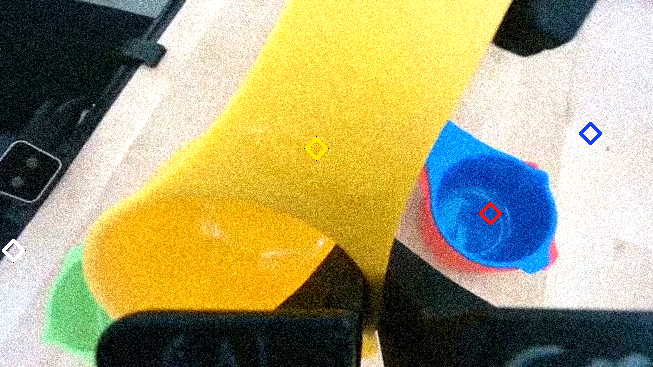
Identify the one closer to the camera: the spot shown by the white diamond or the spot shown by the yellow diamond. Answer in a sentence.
For the spot shown by the white diamond versus the spot shown by the yellow diamond, closer to the camera is the spot shown by the yellow diamond.
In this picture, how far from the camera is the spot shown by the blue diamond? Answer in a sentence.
The spot shown by the blue diamond lies at roughly 29.3 cm from the camera.
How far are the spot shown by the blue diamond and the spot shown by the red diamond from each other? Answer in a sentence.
The estimated distance from the spot shown by the red diamond to the spot shown by the blue diamond is 13.0 cm.
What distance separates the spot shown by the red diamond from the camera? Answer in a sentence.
The camera is separated from the spot shown by the red diamond by 26.2 cm.
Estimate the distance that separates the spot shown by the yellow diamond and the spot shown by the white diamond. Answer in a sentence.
The Euclidean distance from the spot shown by the yellow diamond to the spot shown by the white diamond measures 34.5 cm.
